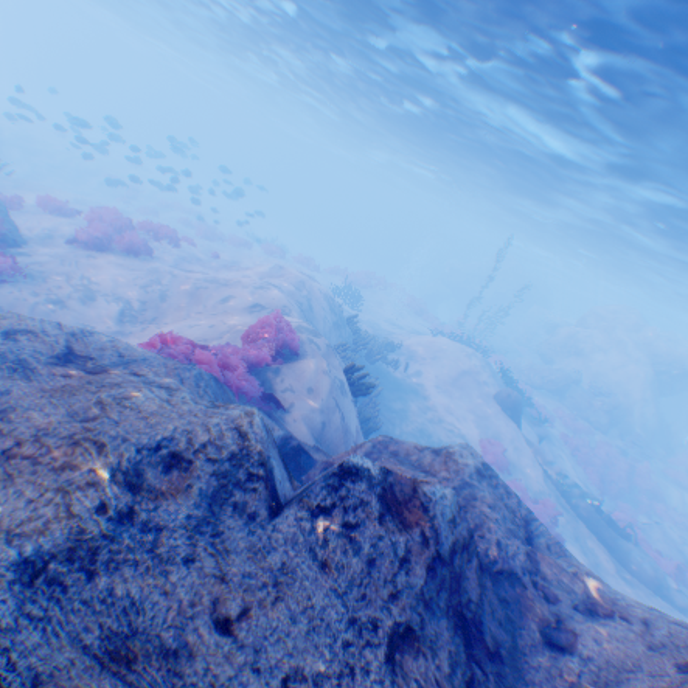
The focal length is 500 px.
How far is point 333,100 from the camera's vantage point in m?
36.0

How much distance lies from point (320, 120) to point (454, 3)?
37074 mm

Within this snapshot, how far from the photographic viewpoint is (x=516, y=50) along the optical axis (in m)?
14.9

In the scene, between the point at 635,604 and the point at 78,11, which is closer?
the point at 635,604

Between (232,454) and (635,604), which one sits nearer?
(232,454)

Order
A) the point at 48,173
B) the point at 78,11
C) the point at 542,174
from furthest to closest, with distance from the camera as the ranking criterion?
the point at 78,11 → the point at 48,173 → the point at 542,174

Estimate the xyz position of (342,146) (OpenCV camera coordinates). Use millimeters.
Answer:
(-242, -24163, 60328)

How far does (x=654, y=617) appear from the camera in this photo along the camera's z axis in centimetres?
606

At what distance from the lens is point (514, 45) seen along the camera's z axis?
1468 cm

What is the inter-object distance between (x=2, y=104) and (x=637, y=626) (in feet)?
192

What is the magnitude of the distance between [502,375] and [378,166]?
144 feet

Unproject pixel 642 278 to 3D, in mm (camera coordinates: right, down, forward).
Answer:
(25027, -5526, 42148)

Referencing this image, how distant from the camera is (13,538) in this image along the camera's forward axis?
3515 mm

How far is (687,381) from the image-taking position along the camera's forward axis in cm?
3521

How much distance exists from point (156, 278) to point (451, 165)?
92.9ft

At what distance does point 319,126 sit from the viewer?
53.5 meters

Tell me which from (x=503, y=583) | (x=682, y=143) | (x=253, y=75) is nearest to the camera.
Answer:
(x=503, y=583)

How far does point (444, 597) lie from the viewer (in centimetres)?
482

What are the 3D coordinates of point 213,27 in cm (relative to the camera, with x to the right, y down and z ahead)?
(-879, -2130, 3284)

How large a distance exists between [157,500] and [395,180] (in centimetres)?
6760

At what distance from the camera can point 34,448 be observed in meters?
4.31

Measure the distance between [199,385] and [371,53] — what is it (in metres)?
20.3

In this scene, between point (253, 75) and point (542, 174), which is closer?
point (542, 174)
